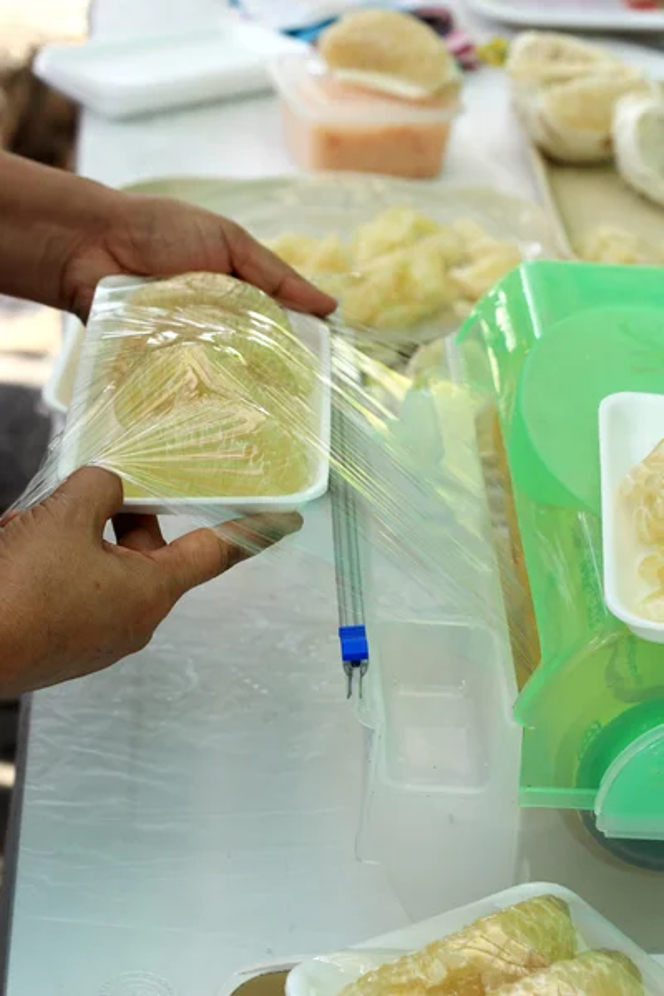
Q1. Find the distance between the pink food in bowl and the camera. Give it in mm. Digits only.
A1. 1298

Q2. I want the depth gap: how far behind the plastic food container seen at (117, 440) is the white styrofoam box seen at (165, 68) in mm? Digits only.
A2. 594

Q3. Would you say the surface at (165, 402) lies more than 1000 mm from where the camera is?
A3. no

Q4. Am I right that the surface at (4, 482) is closer to the camera than the surface at (312, 842), or not?
A4. no

Q5. Please estimate how far the plastic food container seen at (117, 440) lies from the white styrofoam box seen at (165, 68). Give it in mm. Digits only.
A5. 697

Q6. How far is the surface at (643, 669) from where the picture was taken in mm? Digits only.
A6. 794

Q7. Kindly provide the distance between the surface at (4, 482) and the pink food in bowl seen at (364, 128). Give it in mm. Digits only.
A7. 573

